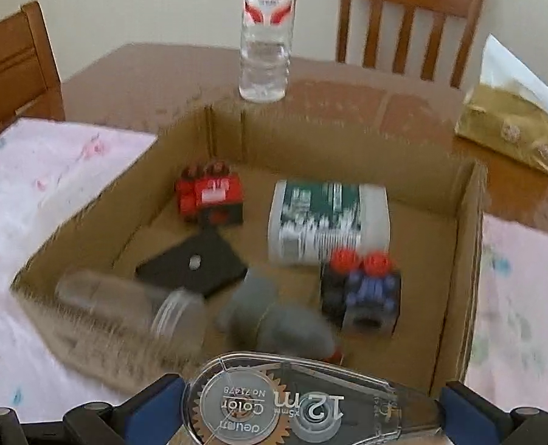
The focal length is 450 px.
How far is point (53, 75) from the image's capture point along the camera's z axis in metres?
0.65

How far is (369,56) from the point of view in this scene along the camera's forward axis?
1191 mm

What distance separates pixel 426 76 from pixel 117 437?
4.174ft

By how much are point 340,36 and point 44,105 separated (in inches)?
33.34

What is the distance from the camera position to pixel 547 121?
1.454 ft

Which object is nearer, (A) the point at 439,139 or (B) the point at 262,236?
(B) the point at 262,236

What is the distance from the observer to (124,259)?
13.05 inches

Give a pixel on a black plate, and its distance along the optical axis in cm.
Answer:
(196, 267), 31.1 cm

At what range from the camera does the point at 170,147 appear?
373 millimetres

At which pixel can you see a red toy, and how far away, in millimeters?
(209, 194), 348 millimeters

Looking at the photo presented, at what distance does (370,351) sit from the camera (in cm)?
27.4

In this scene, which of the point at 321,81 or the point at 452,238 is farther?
the point at 321,81

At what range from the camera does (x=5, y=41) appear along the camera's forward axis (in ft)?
1.85

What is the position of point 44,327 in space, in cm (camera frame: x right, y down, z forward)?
(-14.1, 6.0, 24.6)

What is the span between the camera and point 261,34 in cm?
50.1

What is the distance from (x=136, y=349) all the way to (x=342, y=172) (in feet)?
0.82

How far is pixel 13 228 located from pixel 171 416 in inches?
13.48

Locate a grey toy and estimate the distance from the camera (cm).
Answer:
(269,318), 24.1 cm

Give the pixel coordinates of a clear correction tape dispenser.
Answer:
(293, 419)

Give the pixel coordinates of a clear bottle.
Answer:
(129, 300)

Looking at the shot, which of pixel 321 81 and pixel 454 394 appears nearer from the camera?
pixel 454 394

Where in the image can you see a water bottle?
[267, 24]

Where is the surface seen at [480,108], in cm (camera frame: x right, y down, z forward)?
(23.5, -13.9, 47.8)
